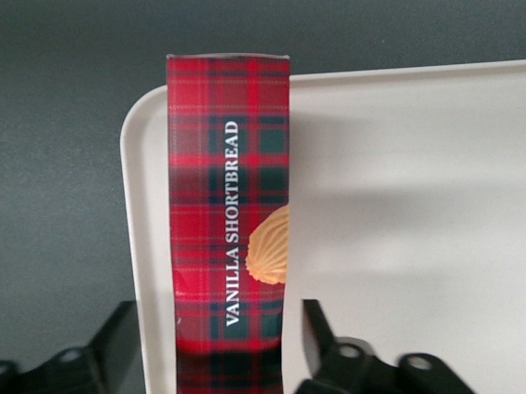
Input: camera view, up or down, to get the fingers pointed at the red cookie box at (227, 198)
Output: up
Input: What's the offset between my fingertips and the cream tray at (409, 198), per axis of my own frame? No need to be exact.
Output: right: 115 mm, up: 39 mm, forward: 67 mm
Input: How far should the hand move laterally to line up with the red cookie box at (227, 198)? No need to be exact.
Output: right: 6 mm
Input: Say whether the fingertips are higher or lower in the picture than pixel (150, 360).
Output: higher
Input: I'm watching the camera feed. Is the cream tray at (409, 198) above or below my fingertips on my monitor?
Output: above
